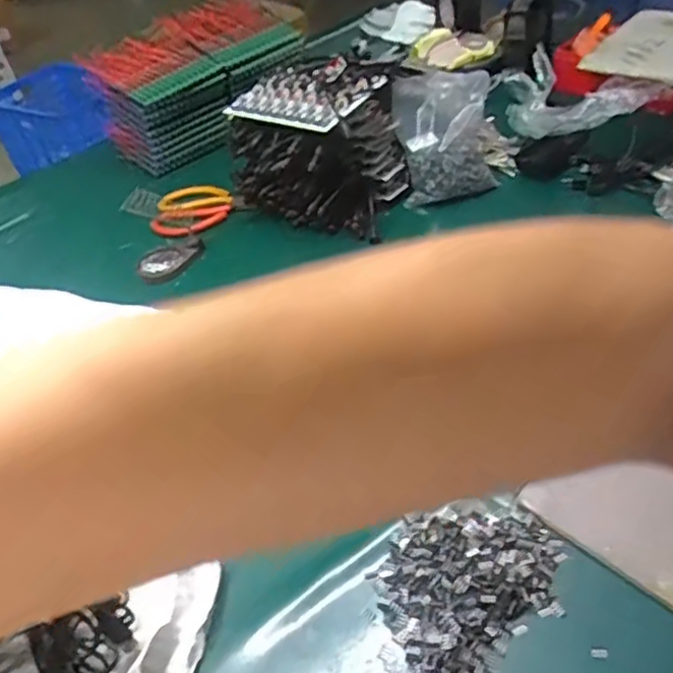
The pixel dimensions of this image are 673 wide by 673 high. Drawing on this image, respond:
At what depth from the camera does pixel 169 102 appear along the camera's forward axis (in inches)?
34.01

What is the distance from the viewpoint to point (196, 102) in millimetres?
889

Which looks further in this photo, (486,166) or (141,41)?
(141,41)

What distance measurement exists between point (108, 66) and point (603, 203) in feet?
2.112

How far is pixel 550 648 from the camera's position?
1.449ft

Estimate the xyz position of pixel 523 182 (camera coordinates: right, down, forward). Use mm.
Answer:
(214, -177, 767)

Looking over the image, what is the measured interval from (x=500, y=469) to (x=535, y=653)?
327mm

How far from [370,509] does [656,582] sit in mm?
373

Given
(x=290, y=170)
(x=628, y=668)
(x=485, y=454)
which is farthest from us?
(x=290, y=170)

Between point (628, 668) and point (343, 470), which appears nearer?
point (343, 470)

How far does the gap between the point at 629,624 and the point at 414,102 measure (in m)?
0.528

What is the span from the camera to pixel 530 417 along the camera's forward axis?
17.3cm

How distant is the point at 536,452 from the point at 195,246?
682 millimetres

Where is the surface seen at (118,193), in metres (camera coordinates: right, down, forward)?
(-0.317, -0.208, 0.972)

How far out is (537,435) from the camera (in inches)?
6.96

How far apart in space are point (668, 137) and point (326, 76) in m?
0.399

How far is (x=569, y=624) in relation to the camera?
17.66 inches

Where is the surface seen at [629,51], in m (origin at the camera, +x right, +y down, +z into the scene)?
(0.302, -0.294, 0.688)

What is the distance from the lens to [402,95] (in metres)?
0.699

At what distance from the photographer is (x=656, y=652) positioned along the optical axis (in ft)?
1.404

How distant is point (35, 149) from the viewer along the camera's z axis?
186.9 centimetres

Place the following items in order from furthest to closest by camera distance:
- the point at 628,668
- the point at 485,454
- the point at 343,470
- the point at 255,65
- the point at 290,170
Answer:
1. the point at 255,65
2. the point at 290,170
3. the point at 628,668
4. the point at 485,454
5. the point at 343,470

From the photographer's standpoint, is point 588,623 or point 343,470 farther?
point 588,623
